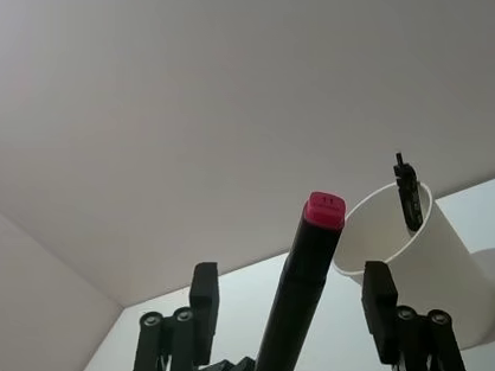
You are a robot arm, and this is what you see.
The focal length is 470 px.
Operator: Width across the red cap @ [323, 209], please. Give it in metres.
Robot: 0.013 metres.
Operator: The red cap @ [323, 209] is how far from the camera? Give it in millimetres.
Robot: 153 millimetres.
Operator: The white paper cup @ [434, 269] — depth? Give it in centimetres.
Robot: 30.8 centimetres.
